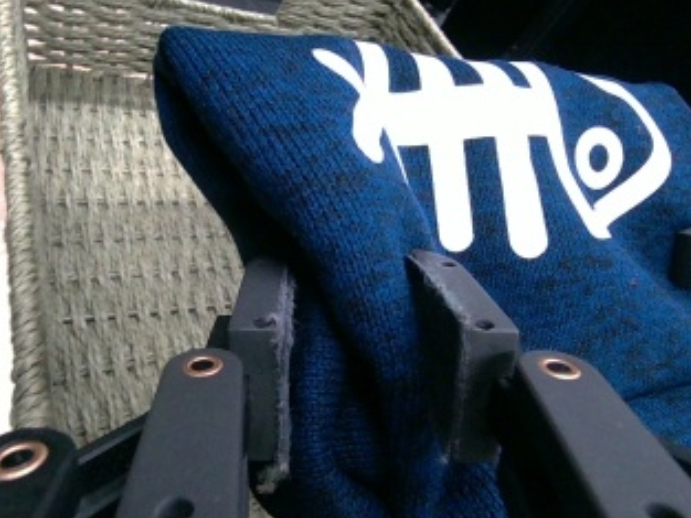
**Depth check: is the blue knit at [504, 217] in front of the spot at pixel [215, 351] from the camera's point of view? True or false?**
false

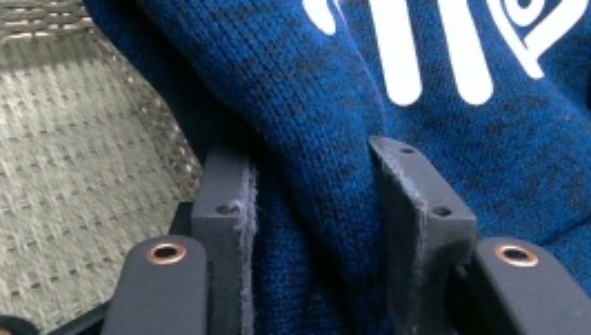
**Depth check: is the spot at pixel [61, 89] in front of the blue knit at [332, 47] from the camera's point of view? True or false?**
false

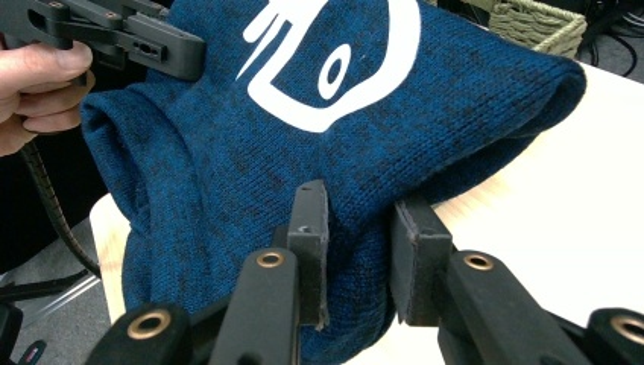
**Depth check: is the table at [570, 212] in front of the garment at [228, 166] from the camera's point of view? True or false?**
false

